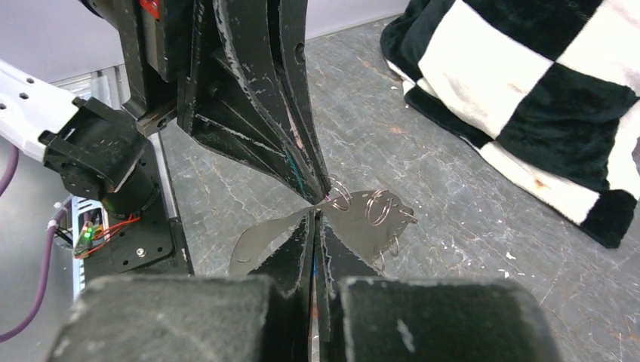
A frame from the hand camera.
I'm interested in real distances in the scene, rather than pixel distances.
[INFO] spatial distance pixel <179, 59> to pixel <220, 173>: 13.9 inches
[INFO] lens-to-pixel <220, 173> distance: 18.1 inches
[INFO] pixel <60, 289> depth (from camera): 14.6 inches
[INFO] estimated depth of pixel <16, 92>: 11.4 inches
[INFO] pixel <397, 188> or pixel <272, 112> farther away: Pixel <397, 188>
